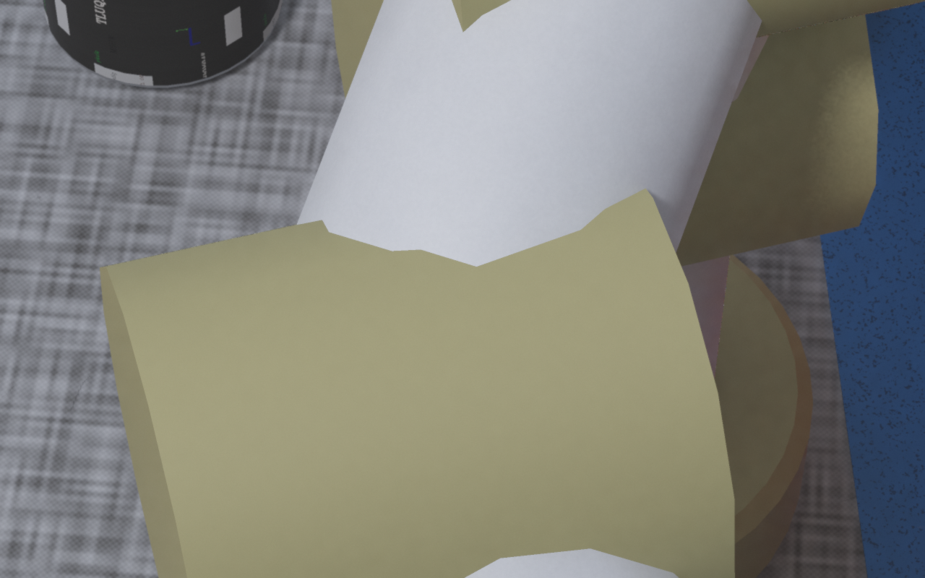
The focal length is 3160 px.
**Let me know the depth of the spot at pixel (729, 119). A rough figure will do.**
634 millimeters.

**distance from camera to the spot at pixel (554, 370)? A rough figure will do.**
534 millimeters.

**The spot at pixel (278, 402) — depth? A rough figure will do.**
527 millimeters.

**I want to know how far the spot at pixel (795, 339) is from the spot at pixel (554, 370). A rough figure will do.**
245 millimeters.

**Is the spot at pixel (795, 339) less than 1600 millimeters out from the lens?**
Yes.

**From this vantage point, how far off is the spot at pixel (853, 82)? A rough figure will do.**
638 millimeters.

**Estimate the camera's range to the spot at pixel (753, 212). A rough figure will do.**
649 millimeters.

